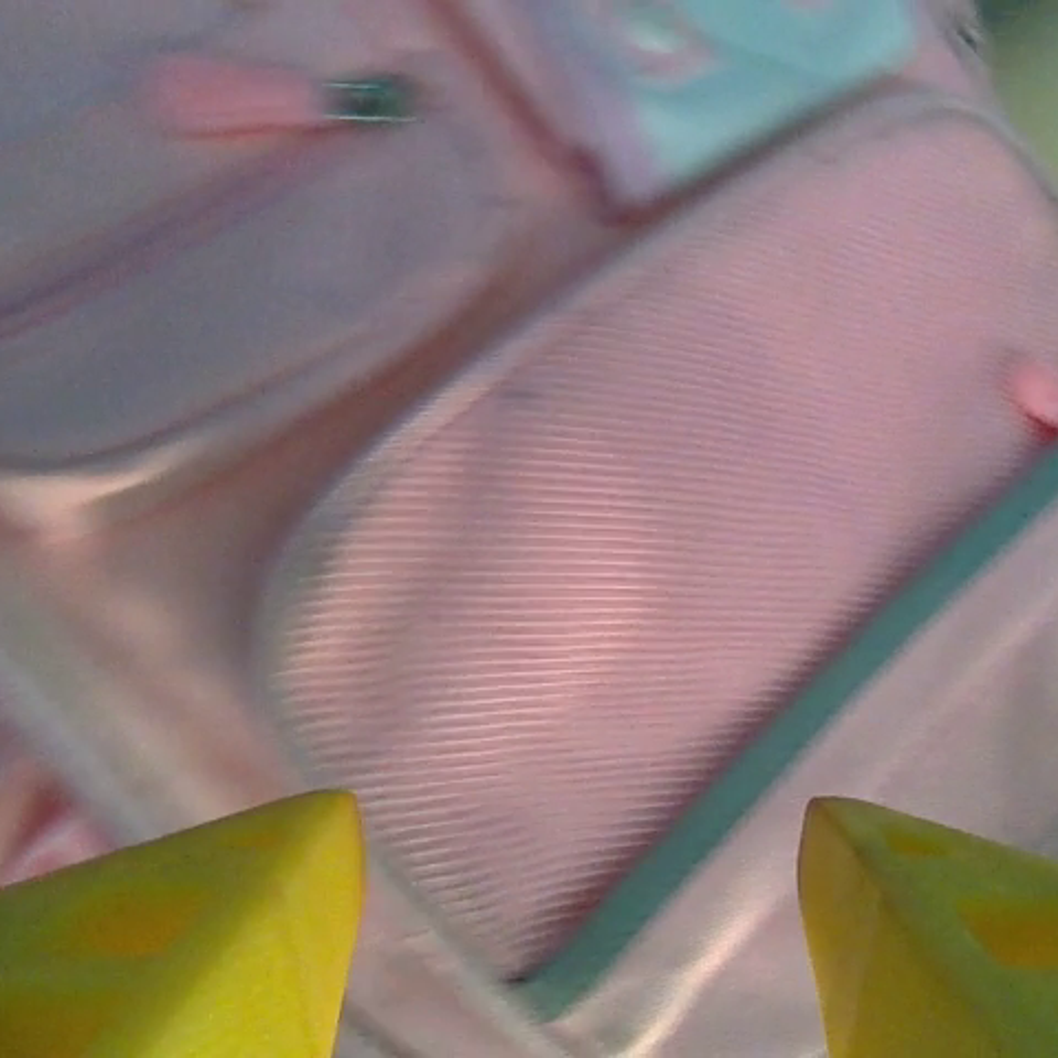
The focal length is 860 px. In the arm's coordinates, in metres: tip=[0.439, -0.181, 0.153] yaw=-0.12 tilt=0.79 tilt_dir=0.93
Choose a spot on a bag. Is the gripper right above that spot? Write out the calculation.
Bag: at (649, 486)
Where the gripper would land: (415, 786)
Gap right in the image ≈ 0.046 m
Gap up in the image ≈ 0.059 m
Image right, in the arm's axes = (cos(yaw), sin(yaw)) = (cos(-0.12), sin(-0.12)) = (0.993, -0.120)
Image up, in the arm's axes = (-sin(yaw), cos(yaw)) = (0.120, 0.993)
Move = gap right × image right + gap up × image up = 0.046 × (0.993, -0.120) + 0.059 × (0.120, 0.993) = (0.053, 0.053) m
Target = tip + move = (0.439, -0.181) + (0.053, 0.053) = (0.492, -0.128) m
Distance to move = √(0.053² + 0.053²) = 0.075 m
Lined up (within 0.02 m)? 0.075 ≥ 0.02, so no
